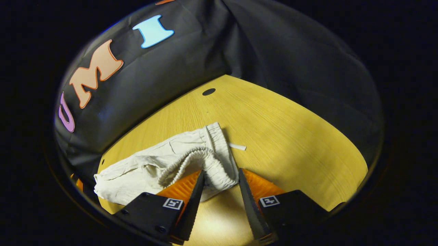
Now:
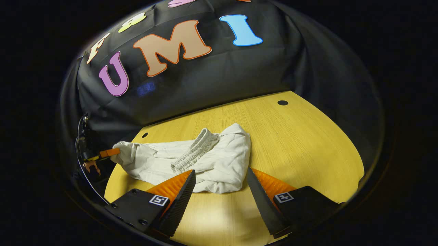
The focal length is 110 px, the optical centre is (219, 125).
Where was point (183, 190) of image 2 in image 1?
on the gripper
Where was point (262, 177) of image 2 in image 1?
on the gripper
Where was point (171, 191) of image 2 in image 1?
on the gripper
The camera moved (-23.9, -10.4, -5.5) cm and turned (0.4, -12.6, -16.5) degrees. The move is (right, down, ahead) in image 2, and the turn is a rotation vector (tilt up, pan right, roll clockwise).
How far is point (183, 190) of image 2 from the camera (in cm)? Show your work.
Same point in image 1: it moves with the camera, so can't triangulate
Depth by eye ≈ 9.0 cm
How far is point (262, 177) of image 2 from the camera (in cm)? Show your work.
Same point in image 1: it moves with the camera, so can't triangulate
Depth by eye ≈ 11.3 cm
